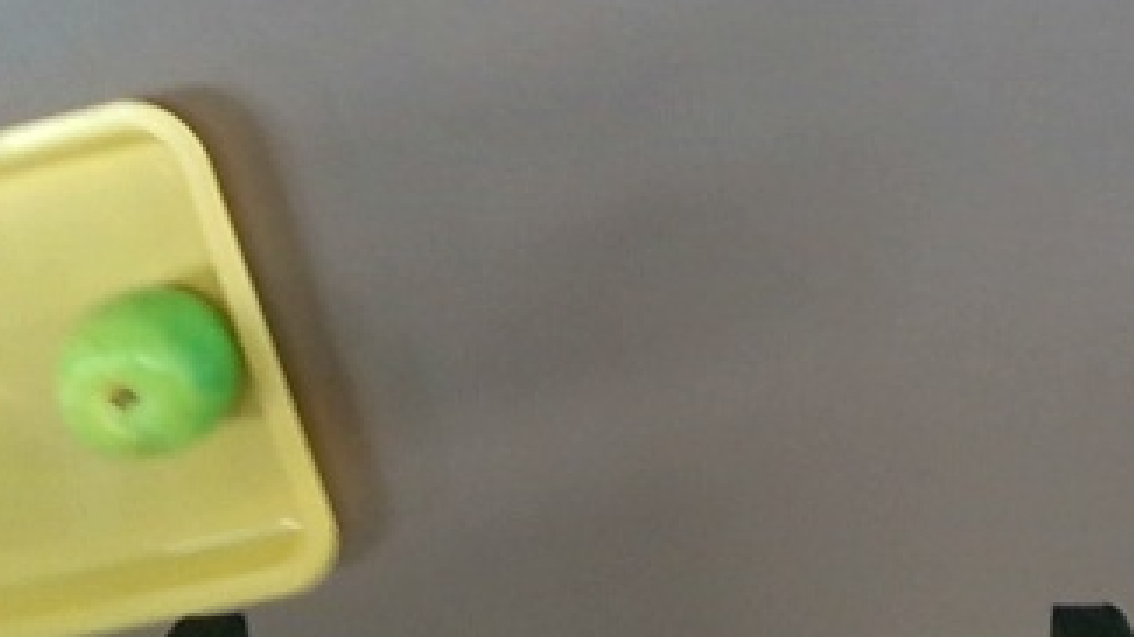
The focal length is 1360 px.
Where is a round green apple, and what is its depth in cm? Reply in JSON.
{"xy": [148, 365], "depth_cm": 62.2}
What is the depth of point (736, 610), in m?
0.71
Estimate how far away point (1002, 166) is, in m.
0.65
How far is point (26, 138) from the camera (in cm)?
64.6
